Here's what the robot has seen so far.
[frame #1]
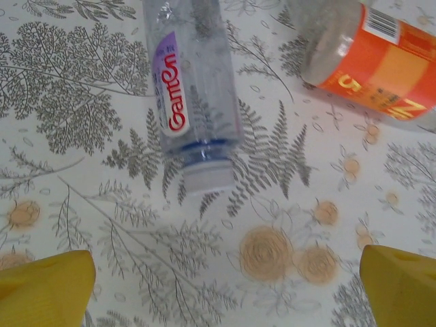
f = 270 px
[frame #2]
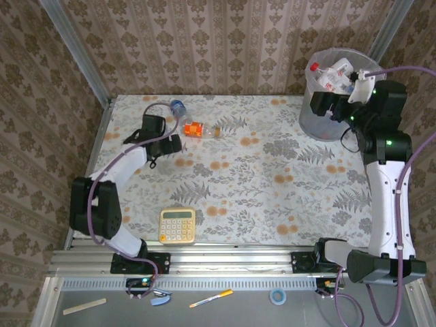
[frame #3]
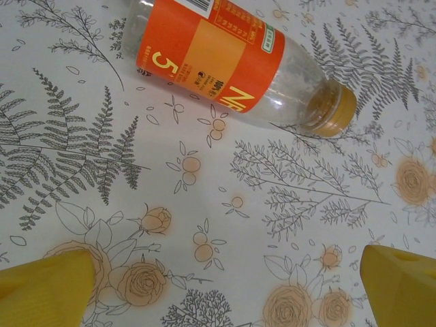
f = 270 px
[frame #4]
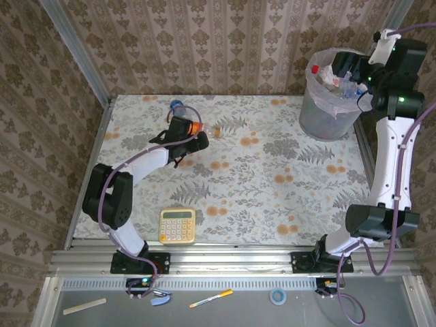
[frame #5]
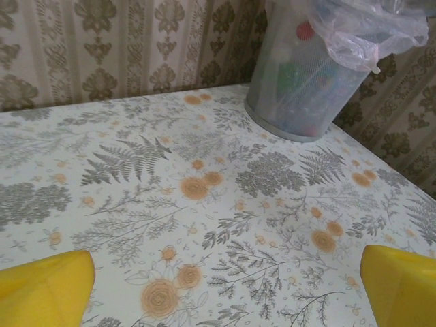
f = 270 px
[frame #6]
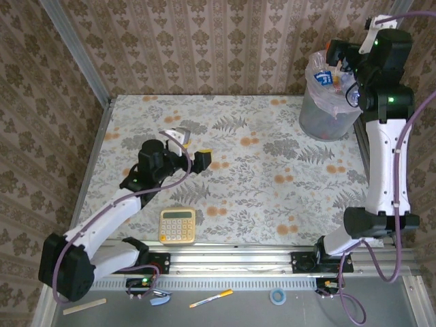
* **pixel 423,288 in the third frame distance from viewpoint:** 7 cm
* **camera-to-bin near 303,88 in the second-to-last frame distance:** 51 cm
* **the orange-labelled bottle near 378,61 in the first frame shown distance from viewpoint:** 17 cm
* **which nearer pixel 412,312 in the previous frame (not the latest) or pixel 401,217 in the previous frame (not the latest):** pixel 412,312 in the previous frame (not the latest)
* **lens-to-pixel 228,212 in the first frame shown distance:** 20 cm
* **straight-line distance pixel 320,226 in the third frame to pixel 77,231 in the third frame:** 17 cm
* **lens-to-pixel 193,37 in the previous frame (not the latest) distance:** 59 cm
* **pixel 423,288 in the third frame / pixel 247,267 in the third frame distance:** 13 cm
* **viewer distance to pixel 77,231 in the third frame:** 16 cm
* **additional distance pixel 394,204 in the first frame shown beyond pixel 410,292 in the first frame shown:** 14 cm
